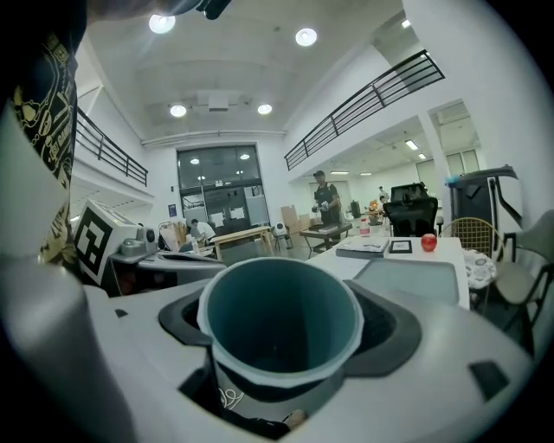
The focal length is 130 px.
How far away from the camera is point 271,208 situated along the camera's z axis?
5.75 meters

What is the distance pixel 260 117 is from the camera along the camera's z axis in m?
4.68

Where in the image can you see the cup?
(279, 333)

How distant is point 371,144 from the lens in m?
2.83

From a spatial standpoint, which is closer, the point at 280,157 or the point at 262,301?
the point at 262,301

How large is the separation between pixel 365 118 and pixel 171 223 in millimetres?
6362

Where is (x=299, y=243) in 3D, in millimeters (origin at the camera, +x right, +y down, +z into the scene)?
(565, 800, 3990)

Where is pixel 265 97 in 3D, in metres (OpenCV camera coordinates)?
(-0.554, -4.304, 3.691)

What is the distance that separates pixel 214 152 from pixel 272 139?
9.114ft

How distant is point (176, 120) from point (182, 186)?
102.49 inches

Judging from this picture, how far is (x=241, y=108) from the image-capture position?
4.01 m

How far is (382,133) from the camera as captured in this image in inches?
86.88

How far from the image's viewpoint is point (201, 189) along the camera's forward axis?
475.8 centimetres

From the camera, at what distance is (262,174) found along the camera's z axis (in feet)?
18.43

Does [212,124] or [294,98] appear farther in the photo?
[212,124]

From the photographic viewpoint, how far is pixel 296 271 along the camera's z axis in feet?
0.31

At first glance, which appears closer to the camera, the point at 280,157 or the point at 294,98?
the point at 294,98

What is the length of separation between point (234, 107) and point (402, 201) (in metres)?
5.63
